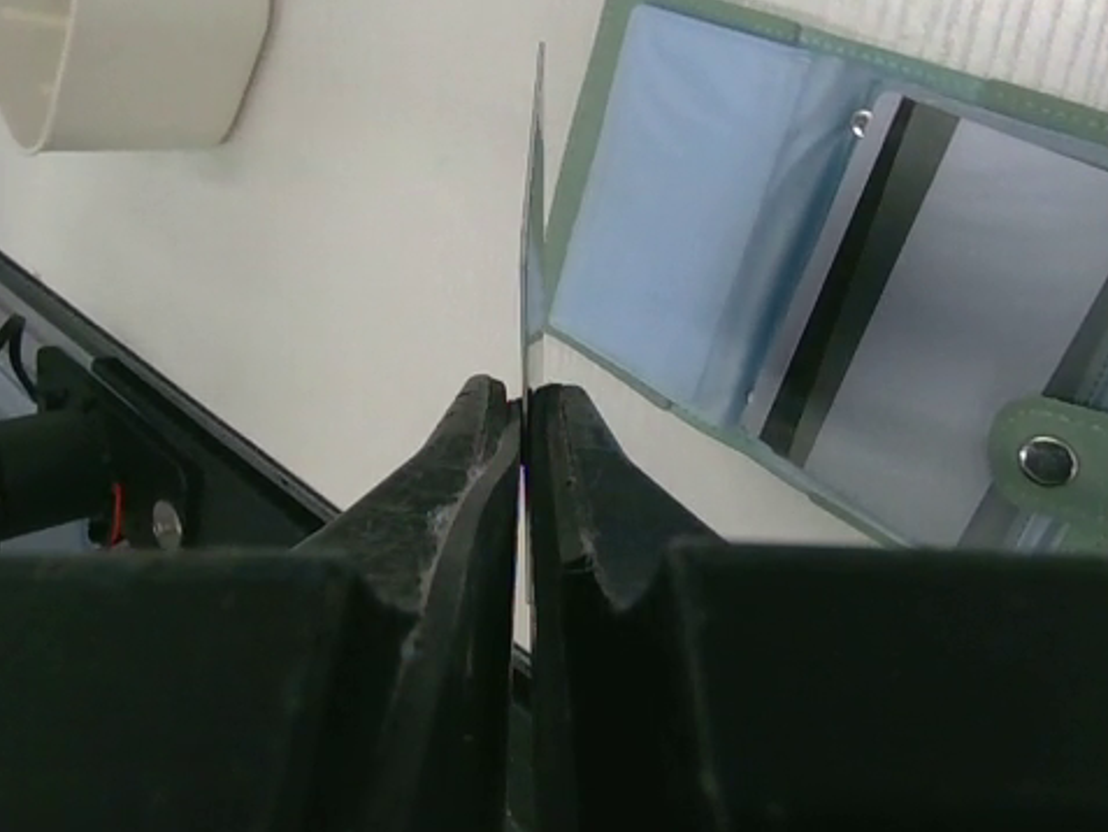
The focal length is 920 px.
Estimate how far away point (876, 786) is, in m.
0.028
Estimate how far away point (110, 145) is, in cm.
35.7
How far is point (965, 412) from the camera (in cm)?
18.4
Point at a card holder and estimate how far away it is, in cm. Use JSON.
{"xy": [844, 252], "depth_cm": 20.2}
